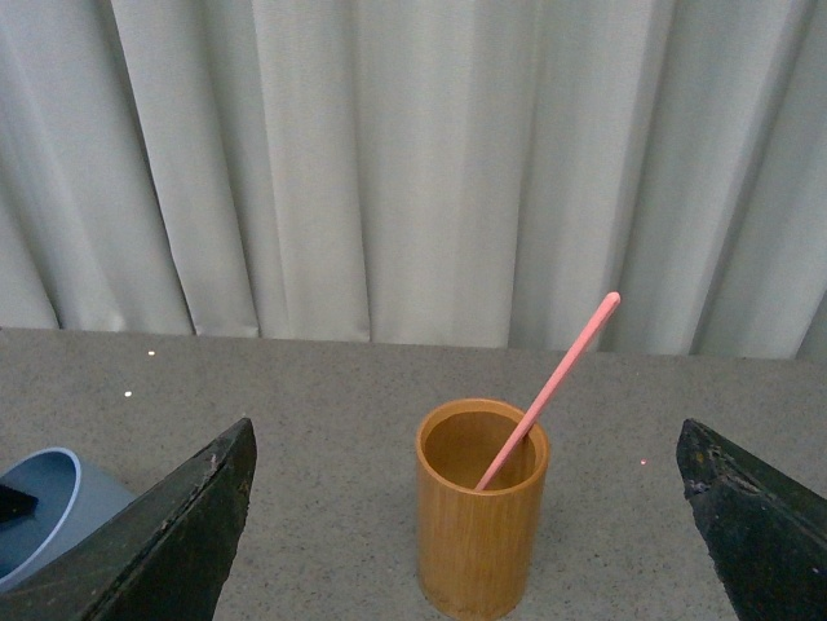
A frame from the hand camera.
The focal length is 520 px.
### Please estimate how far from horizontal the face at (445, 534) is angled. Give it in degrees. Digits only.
90

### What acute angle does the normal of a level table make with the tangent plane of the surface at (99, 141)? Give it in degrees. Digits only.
0

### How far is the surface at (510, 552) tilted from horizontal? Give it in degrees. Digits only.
90

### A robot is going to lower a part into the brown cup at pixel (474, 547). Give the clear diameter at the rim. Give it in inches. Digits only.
3.0

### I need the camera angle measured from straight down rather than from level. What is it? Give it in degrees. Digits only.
60

